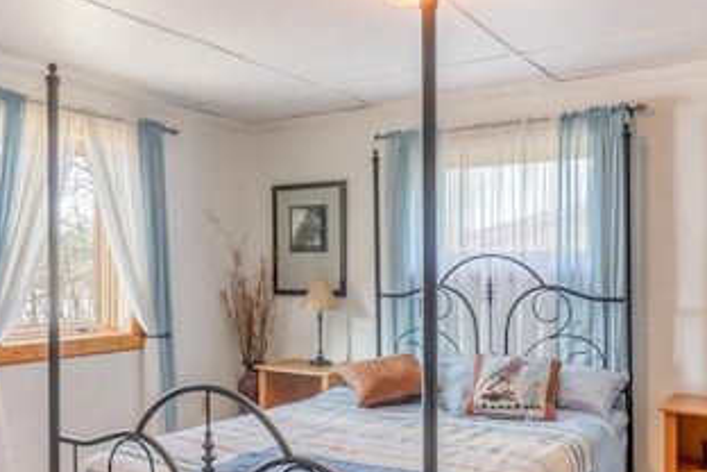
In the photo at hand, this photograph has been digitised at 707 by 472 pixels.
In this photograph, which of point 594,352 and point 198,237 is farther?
point 198,237

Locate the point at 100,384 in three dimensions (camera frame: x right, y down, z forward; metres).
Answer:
(-1.48, 0.89, 4.21)

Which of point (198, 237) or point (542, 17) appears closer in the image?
point (542, 17)

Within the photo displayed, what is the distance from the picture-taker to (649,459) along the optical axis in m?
3.58

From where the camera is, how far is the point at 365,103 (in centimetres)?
463

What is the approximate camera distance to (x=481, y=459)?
2.53m

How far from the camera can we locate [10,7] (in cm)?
303

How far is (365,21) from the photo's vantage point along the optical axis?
10.2ft

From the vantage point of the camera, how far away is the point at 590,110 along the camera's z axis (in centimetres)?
379

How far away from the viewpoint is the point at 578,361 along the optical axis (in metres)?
3.73

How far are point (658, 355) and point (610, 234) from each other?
0.69 m

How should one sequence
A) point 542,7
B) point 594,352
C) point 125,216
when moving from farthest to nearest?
point 125,216 → point 594,352 → point 542,7

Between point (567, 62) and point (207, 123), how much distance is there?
2513 mm

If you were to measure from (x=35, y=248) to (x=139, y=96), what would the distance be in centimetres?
118

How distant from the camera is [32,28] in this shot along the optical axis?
3.27 meters

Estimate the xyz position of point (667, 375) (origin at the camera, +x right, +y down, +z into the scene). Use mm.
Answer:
(1672, 741, 3577)

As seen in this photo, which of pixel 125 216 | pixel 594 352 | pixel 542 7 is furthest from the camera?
pixel 125 216

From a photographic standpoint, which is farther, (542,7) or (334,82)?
(334,82)

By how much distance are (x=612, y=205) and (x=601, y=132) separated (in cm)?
40

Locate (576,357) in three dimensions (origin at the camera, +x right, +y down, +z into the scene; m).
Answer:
(1.23, 0.67, 3.74)

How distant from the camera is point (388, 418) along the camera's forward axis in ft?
10.9

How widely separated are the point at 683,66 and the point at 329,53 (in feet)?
5.97

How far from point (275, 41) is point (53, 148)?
1.20 m
